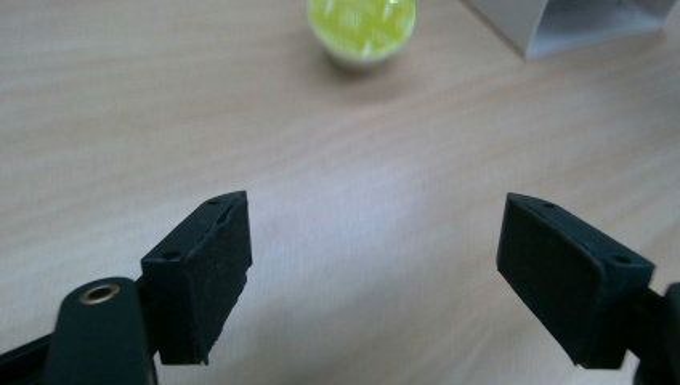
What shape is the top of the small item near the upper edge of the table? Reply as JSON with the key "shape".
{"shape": "round"}
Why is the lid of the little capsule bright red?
The lid isn't red; it is yellow-green with pale markings.
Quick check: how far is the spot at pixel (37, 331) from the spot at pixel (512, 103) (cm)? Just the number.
23.1
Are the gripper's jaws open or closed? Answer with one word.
Open
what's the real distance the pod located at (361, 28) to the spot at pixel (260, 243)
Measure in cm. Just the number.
11.1
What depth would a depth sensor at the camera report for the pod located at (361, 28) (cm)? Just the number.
16.6
